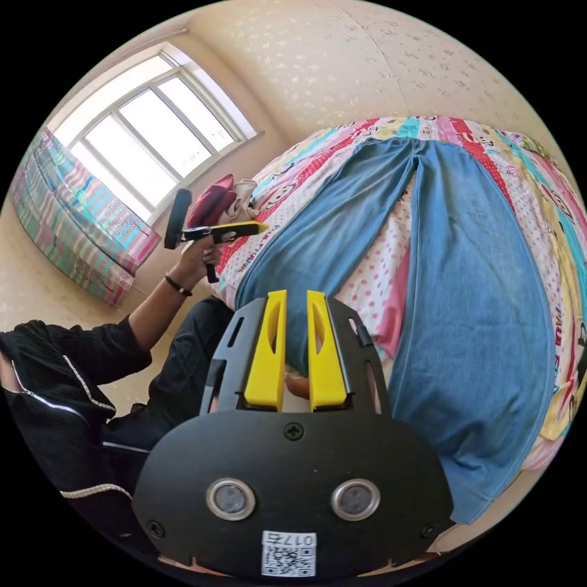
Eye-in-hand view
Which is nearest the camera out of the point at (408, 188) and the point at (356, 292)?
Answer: the point at (356, 292)
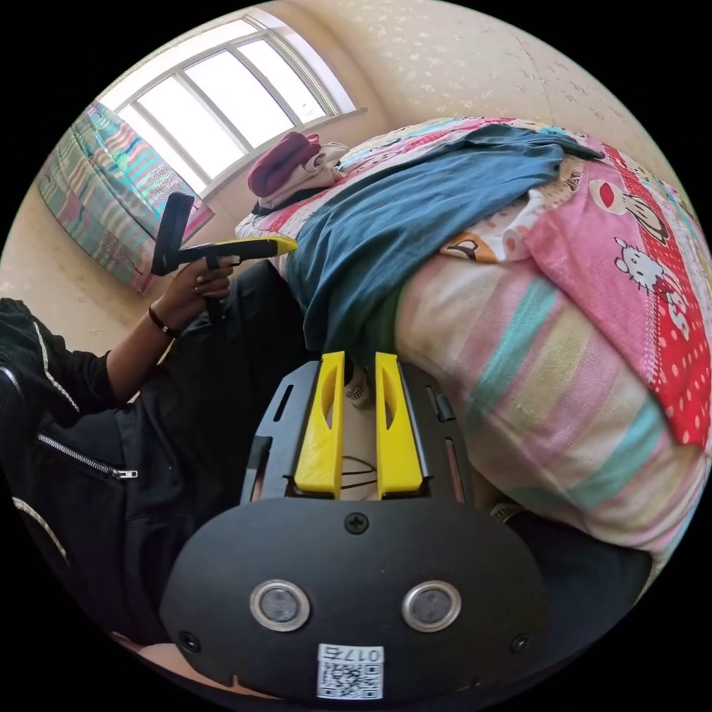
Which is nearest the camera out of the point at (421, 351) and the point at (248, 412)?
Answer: the point at (421, 351)
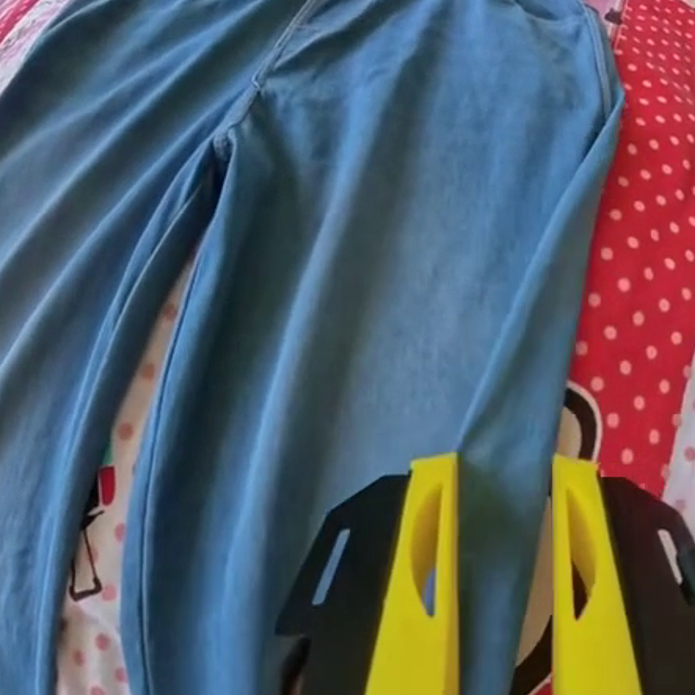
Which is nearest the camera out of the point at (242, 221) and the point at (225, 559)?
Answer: the point at (225, 559)
